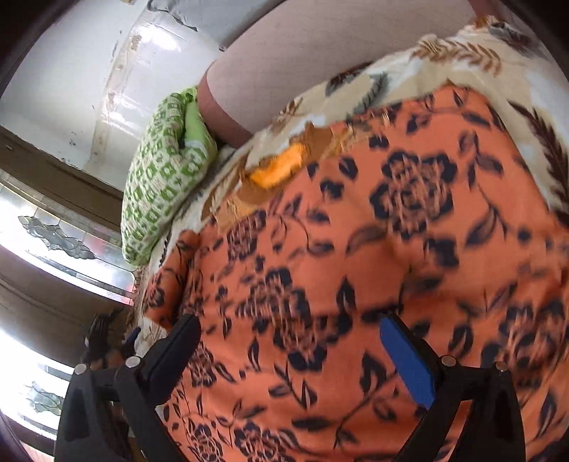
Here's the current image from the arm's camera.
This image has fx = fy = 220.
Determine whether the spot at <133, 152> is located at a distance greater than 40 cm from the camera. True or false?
True.
